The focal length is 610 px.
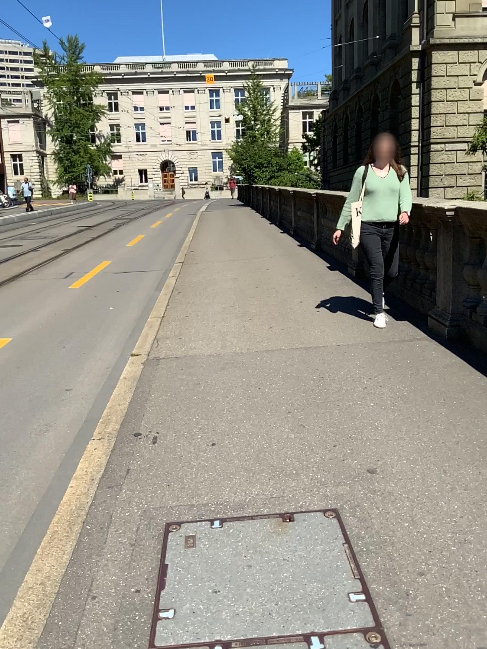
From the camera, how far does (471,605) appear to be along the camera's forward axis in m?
1.98

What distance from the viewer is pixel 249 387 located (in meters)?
4.17

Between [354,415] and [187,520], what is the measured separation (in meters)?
1.39

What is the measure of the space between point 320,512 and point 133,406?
1736 mm

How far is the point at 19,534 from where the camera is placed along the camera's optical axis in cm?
266

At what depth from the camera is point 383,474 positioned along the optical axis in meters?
2.83

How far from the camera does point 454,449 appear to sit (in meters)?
3.06

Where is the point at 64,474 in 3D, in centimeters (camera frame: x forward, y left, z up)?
(310, 91, -77)

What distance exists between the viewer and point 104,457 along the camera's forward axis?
3.23 m

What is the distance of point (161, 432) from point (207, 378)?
95 cm

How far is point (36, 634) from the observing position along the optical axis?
1.97 metres

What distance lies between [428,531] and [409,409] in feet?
4.26

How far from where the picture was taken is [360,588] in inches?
81.7

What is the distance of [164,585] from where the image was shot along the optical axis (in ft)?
7.08

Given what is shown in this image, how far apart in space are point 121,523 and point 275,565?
2.35 feet

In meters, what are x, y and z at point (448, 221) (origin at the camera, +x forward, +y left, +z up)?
(4.78, -1.62, 0.81)

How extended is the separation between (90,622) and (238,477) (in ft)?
3.40

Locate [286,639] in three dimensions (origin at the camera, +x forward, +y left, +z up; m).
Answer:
(1.86, -0.13, -0.96)
